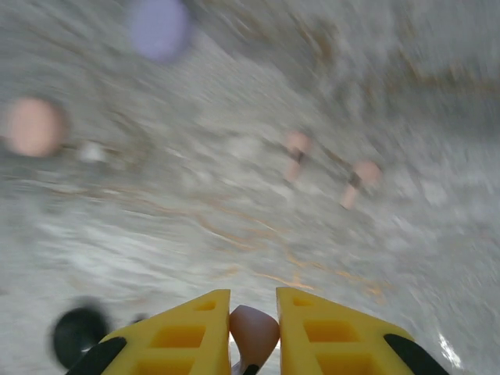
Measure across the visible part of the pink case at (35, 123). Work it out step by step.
Physical span: about 5.0 cm
Edges: (35, 96), (35, 156)
Span in the image = 156 - 96 = 60 px
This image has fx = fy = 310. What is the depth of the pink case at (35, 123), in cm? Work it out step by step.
Depth = focal length * physical span / span in the image = 310 * 5.0 / 60 = 25.8 cm
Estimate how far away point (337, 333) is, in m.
0.072
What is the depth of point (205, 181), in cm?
22.6
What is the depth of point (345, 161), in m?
0.199
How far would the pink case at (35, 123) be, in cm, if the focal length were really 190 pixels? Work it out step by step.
Depth = focal length * physical span / span in the image = 190 * 5.0 / 60 = 15.8 cm
